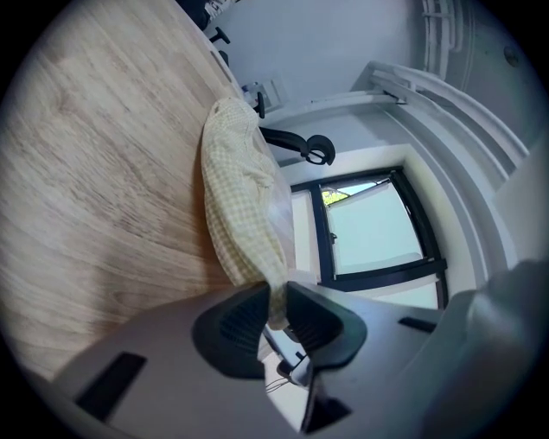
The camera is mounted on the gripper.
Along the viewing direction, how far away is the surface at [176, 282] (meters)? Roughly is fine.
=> 0.11 m
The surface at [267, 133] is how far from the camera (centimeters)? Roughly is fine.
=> 53 cm
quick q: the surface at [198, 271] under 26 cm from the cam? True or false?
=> true
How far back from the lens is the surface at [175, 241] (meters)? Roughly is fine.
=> 0.12 m
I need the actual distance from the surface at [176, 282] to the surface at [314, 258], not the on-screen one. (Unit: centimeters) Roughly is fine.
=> 95 cm
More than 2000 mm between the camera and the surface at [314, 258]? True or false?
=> false
